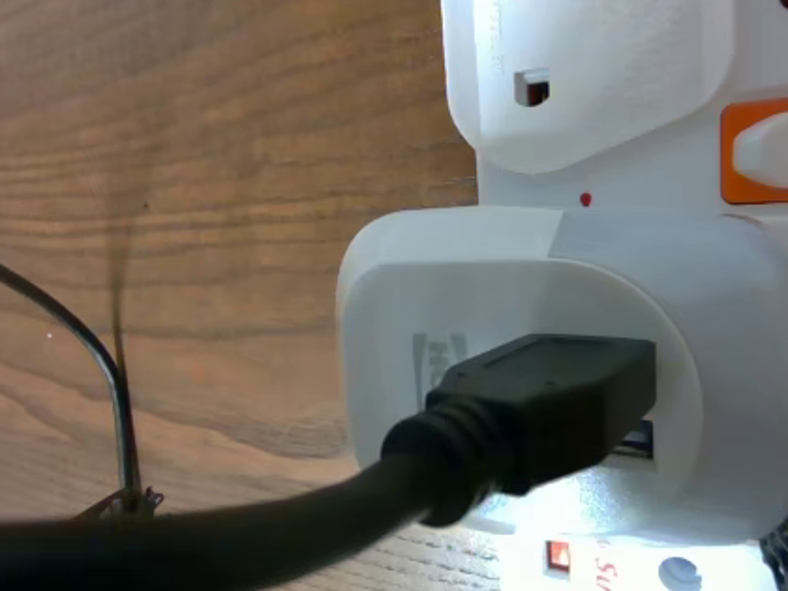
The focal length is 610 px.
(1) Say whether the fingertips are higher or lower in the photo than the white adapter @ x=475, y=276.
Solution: lower
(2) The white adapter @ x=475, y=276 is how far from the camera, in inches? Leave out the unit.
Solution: 3.2
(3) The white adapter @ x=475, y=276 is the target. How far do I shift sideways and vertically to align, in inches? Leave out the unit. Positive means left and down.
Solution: [-0.2, -1.6]
